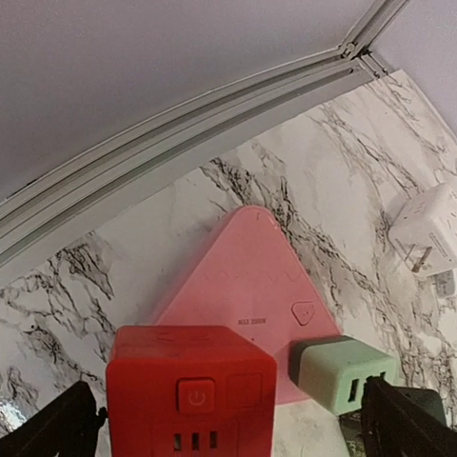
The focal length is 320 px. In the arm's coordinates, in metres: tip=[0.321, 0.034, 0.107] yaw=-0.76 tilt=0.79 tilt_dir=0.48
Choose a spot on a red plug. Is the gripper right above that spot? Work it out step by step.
Red plug: pixel (191, 389)
Spot straight below the gripper: (223, 398)
Error right in the image: about -0.011 m
Error up in the image: about 0.003 m
Image right, in the arm's axes = (cos(yaw), sin(yaw)) = (cos(-0.76), sin(-0.76)) = (0.725, -0.689)
Image up, in the arm's axes = (-sin(yaw), cos(yaw)) = (0.689, 0.725)
Move = error right * image right + error up * image up = -0.011 * (0.725, -0.689) + 0.003 * (0.689, 0.725) = (-0.006, 0.010) m
Goal = tip + move = (0.321, 0.034) + (-0.006, 0.010) = (0.315, 0.044) m
Distance to move = sqrt((-0.006)^2 + 0.010^2) = 0.012 m
Lined up (within 0.02 m)? 0.012 < 0.02, so yes
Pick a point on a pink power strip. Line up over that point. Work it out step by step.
Pink power strip: pixel (246, 283)
Spot straight below the gripper: (223, 398)
Error right in the image: about 0.028 m
Error up in the image: about 0.049 m
Image right, in the arm's axes = (cos(yaw), sin(yaw)) = (cos(-0.76), sin(-0.76)) = (0.725, -0.689)
Image up, in the arm's axes = (-sin(yaw), cos(yaw)) = (0.689, 0.725)
Move = error right * image right + error up * image up = 0.028 * (0.725, -0.689) + 0.049 * (0.689, 0.725) = (0.054, 0.016) m
Goal = tip + move = (0.321, 0.034) + (0.054, 0.016) = (0.375, 0.050) m
Distance to move = sqrt(0.054^2 + 0.016^2) = 0.056 m
Already lined up (within 0.02 m)? 0.056 >= 0.02, so no
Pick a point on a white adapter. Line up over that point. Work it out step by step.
White adapter: pixel (432, 230)
Spot straight below the gripper: (223, 398)
Error right in the image: about 0.185 m
Error up in the image: about 0.089 m
Image right, in the arm's axes = (cos(yaw), sin(yaw)) = (cos(-0.76), sin(-0.76)) = (0.725, -0.689)
Image up, in the arm's axes = (-sin(yaw), cos(yaw)) = (0.689, 0.725)
Move = error right * image right + error up * image up = 0.185 * (0.725, -0.689) + 0.089 * (0.689, 0.725) = (0.195, -0.063) m
Goal = tip + move = (0.321, 0.034) + (0.195, -0.063) = (0.516, -0.029) m
Distance to move = sqrt(0.195^2 + (-0.063)^2) = 0.205 m
Already lined up (within 0.02 m)? 0.205 >= 0.02, so no
